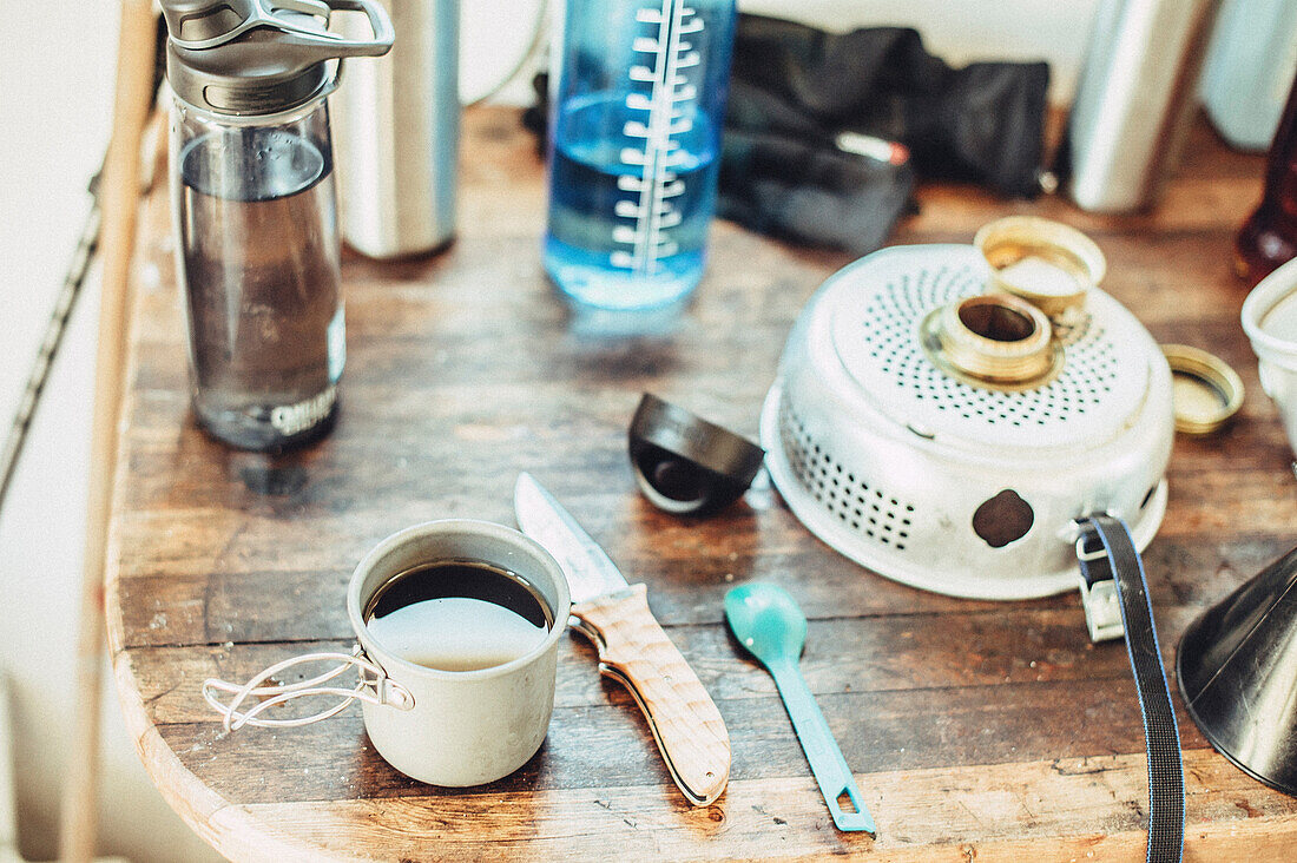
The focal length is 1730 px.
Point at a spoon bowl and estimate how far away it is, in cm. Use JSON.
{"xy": [766, 621], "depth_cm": 87.3}
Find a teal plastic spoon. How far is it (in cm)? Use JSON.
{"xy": [782, 660], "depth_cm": 86.3}
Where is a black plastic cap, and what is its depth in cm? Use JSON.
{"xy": [689, 460], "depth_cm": 91.0}
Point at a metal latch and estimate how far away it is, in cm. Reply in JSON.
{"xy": [1099, 590], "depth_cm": 88.9}
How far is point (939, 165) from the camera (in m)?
1.217
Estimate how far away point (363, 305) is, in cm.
106.1
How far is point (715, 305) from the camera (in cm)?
109.5
